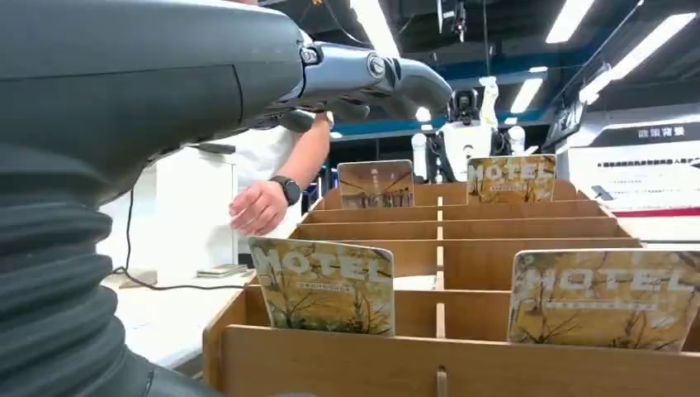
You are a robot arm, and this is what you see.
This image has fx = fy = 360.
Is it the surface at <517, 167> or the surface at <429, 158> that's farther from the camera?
The surface at <429, 158>
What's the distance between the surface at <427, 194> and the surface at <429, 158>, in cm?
181.5 cm
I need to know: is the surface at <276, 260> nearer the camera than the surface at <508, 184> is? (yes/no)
Yes
